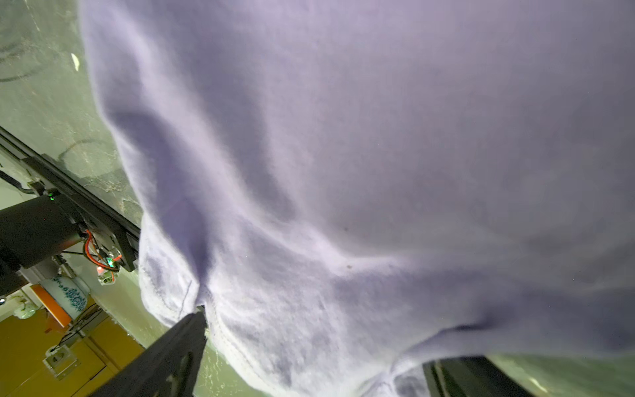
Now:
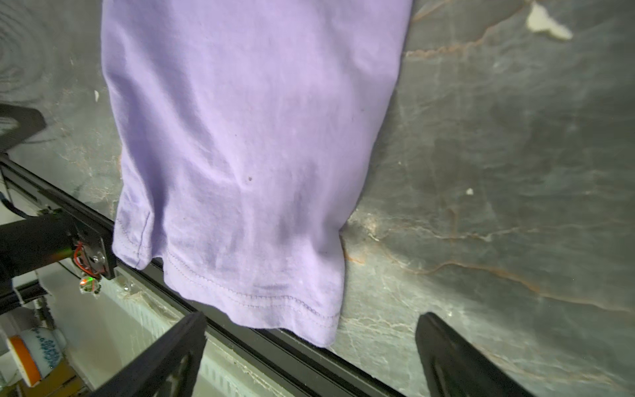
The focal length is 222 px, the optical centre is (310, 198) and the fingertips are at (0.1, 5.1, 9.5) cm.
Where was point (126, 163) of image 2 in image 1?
[154, 228]
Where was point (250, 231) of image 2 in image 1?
[339, 344]
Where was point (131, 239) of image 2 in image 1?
[168, 304]
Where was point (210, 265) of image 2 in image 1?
[284, 377]
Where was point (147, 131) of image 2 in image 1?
[184, 186]
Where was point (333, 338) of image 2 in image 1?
out of view
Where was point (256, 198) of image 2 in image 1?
[355, 294]
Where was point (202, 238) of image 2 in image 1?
[270, 332]
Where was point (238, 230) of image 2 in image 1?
[321, 336]
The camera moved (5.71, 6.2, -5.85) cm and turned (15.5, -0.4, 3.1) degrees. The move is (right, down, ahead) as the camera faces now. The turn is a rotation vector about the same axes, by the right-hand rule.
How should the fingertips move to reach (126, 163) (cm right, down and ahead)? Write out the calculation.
Same point in image 1: (154, 228)
Lens distortion: small
Corrected for the turn = (154, 228) rotated by (-15.5, 0.4, -3.1) degrees = (147, 302)
Parallax in y = 302 - 163 = 139 px
Pixels from centre = 302 - 198 = 104 px
Depth = (focal length * move down - pixels from centre * move ahead) / parallax = (222 * 6.2 - 104 * (-5.85)) / 139 = (1376.4 - (-608.4)) / 139 = 1984.8 / 139 = 14.3 cm
Right of the camera ≈ -11.9 cm
Down from the camera ≈ -2.1 cm
From the fingertips = (right, down, depth) - fingertips = (-11.9, -2.1, 14.3) - (0.1, 5.1, 9.5) = (-12.0, -7.2, 4.8) cm
If I closed now, would that point be between the fingertips? no
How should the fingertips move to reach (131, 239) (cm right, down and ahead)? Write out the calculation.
Same point in image 1: (168, 304)
Lens distortion: small
Corrected for the turn = (168, 304) rotated by (-15.5, 0.4, -3.1) degrees = (151, 400)
Parallax in y = 400 - 239 = 161 px
Pixels from centre = 400 - 198 = 202 px
Depth = (focal length * move down - pixels from centre * move ahead) / parallax = (222 * 6.2 - 202 * (-5.85)) / 161 = (1376.4 - (-1181.7)) / 161 = 2558.1 / 161 = 15.9 cm
Right of the camera ≈ -12.9 cm
Down from the camera ≈ 2.8 cm
From the fingertips = (right, down, depth) - fingertips = (-12.9, 2.8, 15.9) - (0.1, 5.1, 9.5) = (-13.0, -2.3, 6.4) cm
If I closed now, would that point be between the fingertips? no
